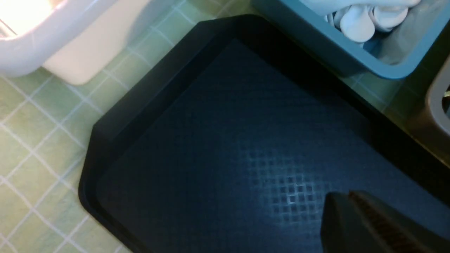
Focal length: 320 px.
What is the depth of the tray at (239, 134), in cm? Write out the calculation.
True size ≈ 36.3 cm
Edge pixels: (91, 134), (405, 134)
Size in pixels = 405 − 91 = 314 px
Distance = focal length × true size / size in pixels = 320 × 36.3 / 314 = 37.0 cm
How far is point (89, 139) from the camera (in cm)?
33.5
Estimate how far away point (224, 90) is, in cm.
38.9
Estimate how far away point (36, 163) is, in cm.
34.7
